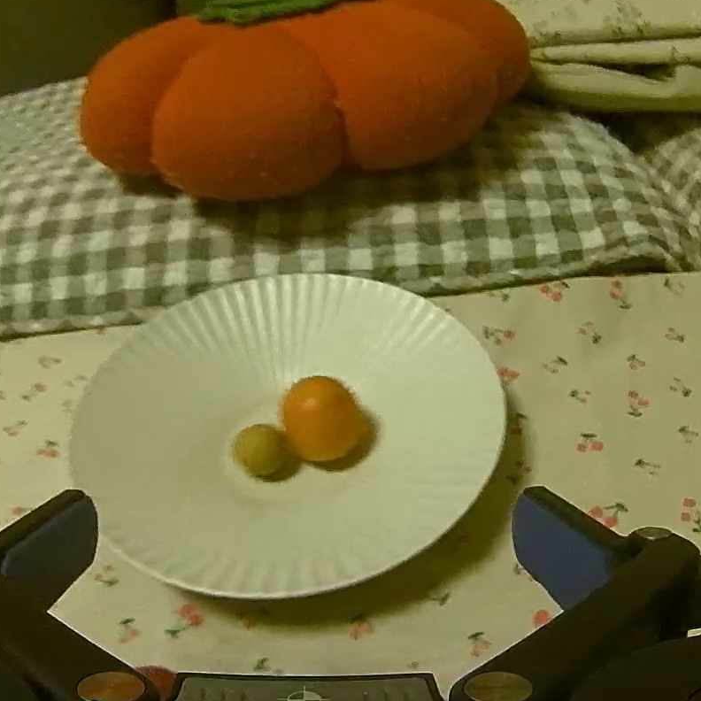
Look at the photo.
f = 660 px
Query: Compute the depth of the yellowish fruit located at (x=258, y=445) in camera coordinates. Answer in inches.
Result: 12.7 in, roughly.
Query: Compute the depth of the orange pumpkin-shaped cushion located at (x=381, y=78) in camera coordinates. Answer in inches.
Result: 15.7 in, roughly.
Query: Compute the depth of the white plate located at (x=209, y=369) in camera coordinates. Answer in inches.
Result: 14.8 in, roughly.
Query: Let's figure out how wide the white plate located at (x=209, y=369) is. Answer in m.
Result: Approximately 0.209 m.
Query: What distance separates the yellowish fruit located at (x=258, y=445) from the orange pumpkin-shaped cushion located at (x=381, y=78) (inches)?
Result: 9.5 in
